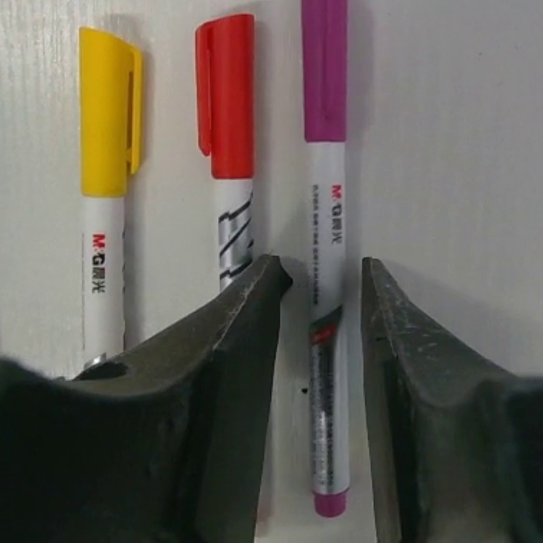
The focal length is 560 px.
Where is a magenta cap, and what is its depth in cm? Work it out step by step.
Location: (323, 0)
Endpoints: (303, 61), (345, 61)
Size in the image = 345 − 303 = 42 px
True size ≈ 1.0 cm
Depth = focal length × true size / size in the image = 560 × 1.0 / 42 = 13.3 cm
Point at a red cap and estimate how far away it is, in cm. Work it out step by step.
Location: (224, 40)
Endpoints: (224, 17), (224, 177)
Size in the image = 177 − 17 = 160 px
True size ≈ 3.9 cm
Depth = focal length × true size / size in the image = 560 × 3.9 / 160 = 13.7 cm
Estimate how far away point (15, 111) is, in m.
0.147
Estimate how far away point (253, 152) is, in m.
0.146
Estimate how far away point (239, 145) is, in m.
0.141
